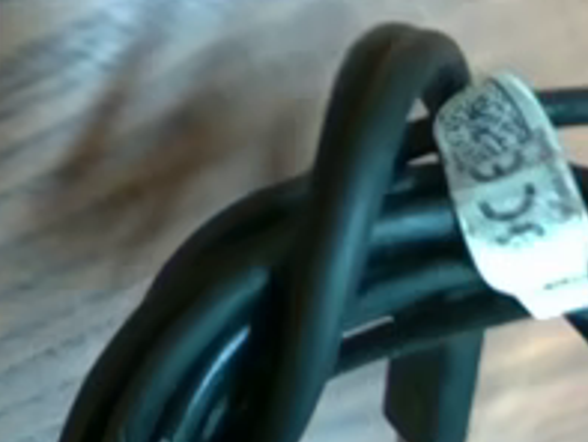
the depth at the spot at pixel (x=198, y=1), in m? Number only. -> 0.161
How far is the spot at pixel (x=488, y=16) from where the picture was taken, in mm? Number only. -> 178
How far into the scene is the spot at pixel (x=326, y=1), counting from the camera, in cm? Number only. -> 16.8
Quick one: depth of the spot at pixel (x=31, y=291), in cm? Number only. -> 16.4
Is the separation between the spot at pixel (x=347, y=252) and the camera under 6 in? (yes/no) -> yes
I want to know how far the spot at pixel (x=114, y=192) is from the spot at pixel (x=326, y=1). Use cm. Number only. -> 4.9
